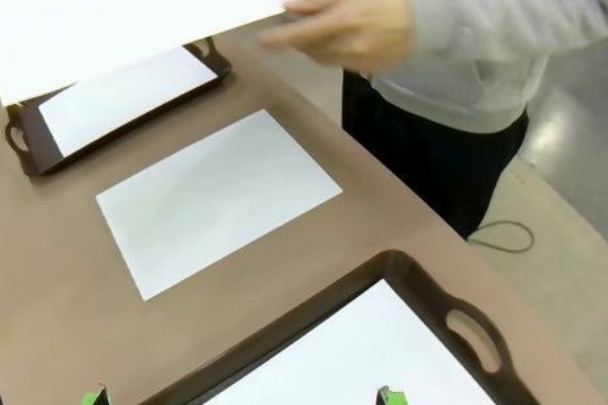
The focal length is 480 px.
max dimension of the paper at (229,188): 11 inches.
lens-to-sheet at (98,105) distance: 32 inches.
